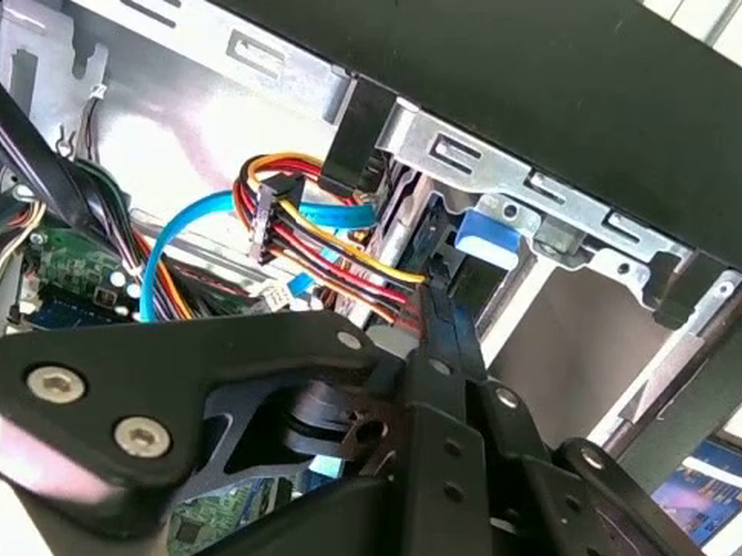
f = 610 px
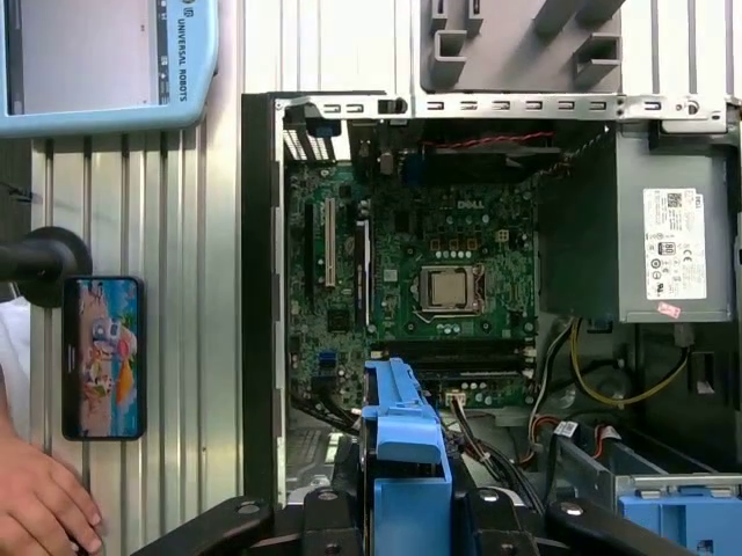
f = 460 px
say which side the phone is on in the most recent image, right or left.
Left.
